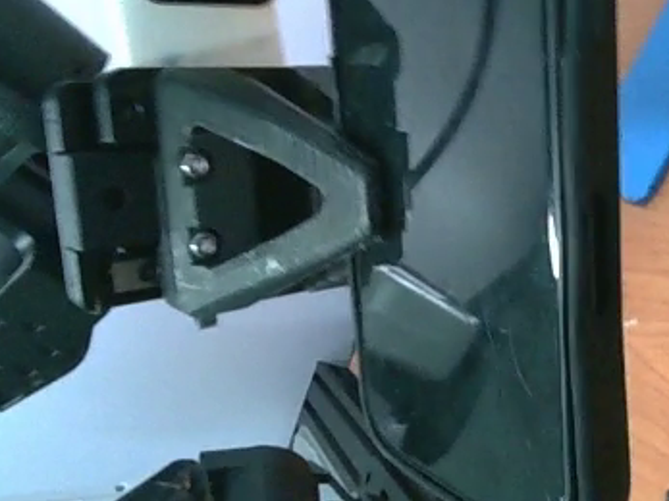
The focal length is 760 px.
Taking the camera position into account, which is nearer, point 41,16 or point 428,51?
point 428,51

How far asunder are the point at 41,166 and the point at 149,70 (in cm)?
10.7

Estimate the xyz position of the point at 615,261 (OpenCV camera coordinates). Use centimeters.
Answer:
(4.2, 0.2, 10.9)

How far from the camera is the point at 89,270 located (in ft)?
0.71

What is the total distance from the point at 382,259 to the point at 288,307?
24.23 inches

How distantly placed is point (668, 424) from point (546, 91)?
275 mm

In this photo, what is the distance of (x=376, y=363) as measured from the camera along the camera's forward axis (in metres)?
0.17

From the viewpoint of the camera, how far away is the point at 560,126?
0.10 meters

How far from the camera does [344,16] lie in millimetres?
163

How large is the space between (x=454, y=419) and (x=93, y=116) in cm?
12.9

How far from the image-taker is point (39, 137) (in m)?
0.27

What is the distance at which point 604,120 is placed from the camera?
10.5cm

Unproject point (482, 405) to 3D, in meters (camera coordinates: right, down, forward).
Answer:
(0.026, 0.027, 0.132)

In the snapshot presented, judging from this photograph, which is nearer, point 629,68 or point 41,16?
point 41,16

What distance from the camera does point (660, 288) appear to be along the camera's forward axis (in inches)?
14.15

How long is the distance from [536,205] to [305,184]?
121mm

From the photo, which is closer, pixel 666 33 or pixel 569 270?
pixel 569 270

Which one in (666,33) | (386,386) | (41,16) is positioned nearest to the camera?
(386,386)

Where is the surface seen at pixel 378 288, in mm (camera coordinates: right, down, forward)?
(10, 8, 164)

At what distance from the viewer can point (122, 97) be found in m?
0.20

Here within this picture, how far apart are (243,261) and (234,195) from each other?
0.070ft

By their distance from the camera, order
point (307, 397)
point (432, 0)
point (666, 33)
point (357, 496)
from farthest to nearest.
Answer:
point (307, 397) → point (357, 496) → point (666, 33) → point (432, 0)

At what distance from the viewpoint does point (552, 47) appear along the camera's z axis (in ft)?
0.34
